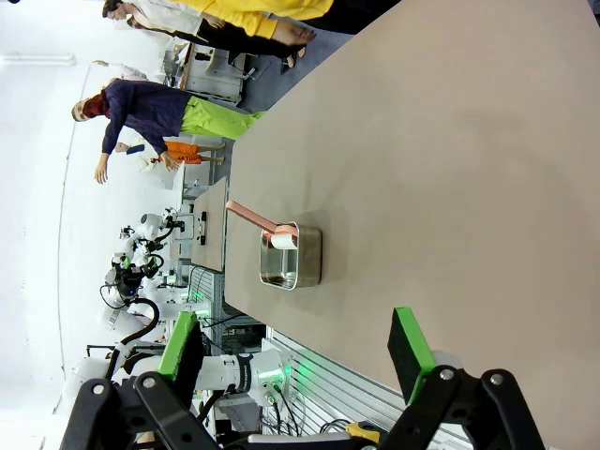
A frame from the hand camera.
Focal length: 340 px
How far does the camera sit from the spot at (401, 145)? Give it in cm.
45.5 cm.

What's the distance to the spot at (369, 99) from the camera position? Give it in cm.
52.6 cm.

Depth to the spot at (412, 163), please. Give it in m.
0.437 m.

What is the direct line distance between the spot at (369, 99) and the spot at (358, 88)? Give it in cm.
4.5 cm.

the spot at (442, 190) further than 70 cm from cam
No.

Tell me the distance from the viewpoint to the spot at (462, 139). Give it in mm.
362 mm.

